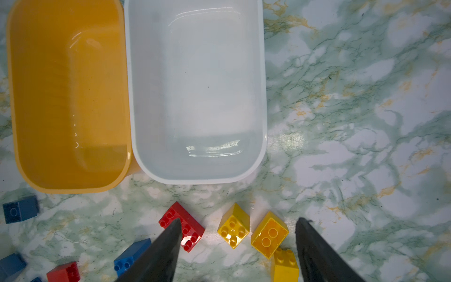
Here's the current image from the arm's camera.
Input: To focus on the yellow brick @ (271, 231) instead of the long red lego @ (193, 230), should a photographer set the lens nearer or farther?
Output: Nearer
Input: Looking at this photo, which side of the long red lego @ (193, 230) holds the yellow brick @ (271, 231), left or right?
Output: Right
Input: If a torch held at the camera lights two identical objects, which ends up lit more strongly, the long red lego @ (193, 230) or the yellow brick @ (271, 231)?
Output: The yellow brick
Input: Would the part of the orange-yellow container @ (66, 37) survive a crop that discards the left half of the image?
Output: No
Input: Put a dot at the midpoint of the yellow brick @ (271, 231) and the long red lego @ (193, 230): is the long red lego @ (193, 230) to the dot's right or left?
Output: Left
